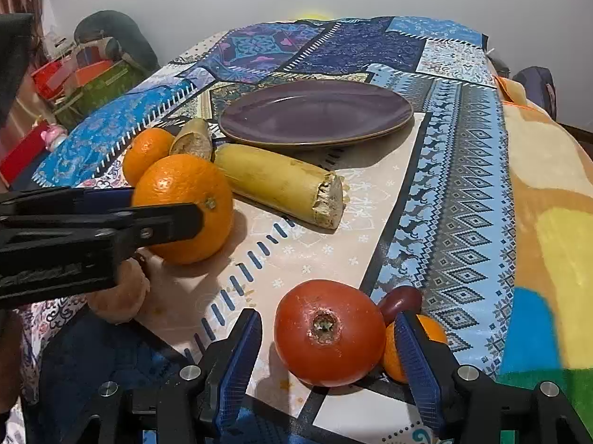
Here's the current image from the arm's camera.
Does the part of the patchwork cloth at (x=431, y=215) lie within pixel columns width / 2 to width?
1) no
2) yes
2
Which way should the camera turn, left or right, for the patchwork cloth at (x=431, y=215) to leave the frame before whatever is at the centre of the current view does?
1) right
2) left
2
